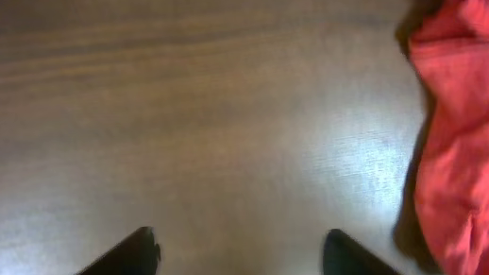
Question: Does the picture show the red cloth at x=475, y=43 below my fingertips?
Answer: no

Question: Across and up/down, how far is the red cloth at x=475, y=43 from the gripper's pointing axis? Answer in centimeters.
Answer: right by 16.8 centimeters and up by 3.8 centimeters

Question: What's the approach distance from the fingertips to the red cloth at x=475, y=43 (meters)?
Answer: around 0.153 meters

